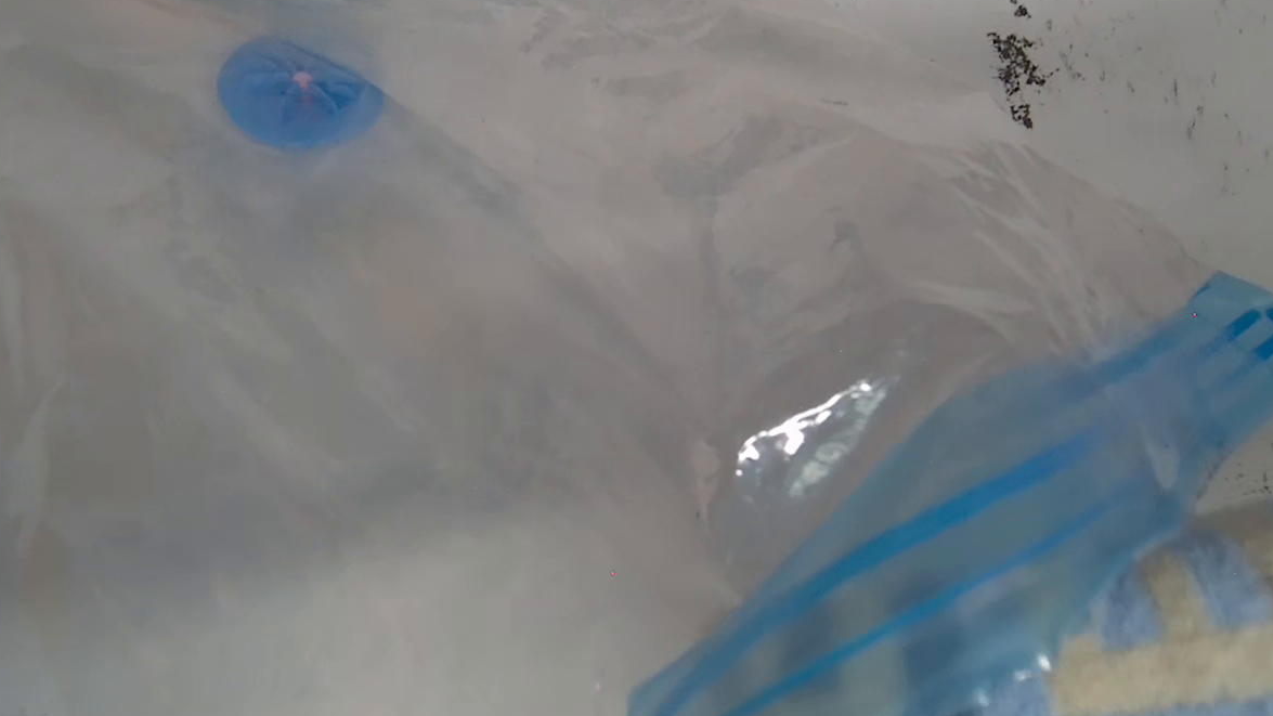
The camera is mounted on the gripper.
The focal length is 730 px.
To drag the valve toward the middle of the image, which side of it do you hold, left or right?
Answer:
right
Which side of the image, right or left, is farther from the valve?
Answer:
right
